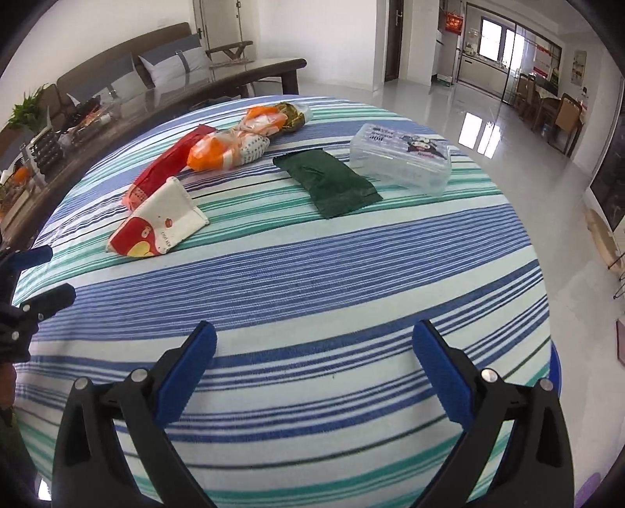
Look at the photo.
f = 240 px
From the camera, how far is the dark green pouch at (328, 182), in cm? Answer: approx. 17.6 centimetres
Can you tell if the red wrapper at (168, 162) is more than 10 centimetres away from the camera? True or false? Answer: true
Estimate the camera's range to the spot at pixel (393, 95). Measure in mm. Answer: approx. 1939 millimetres
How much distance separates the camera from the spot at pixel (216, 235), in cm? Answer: approx. 16.4 centimetres
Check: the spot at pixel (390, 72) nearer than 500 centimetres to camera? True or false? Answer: true
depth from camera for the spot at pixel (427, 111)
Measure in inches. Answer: approx. 67.3 inches
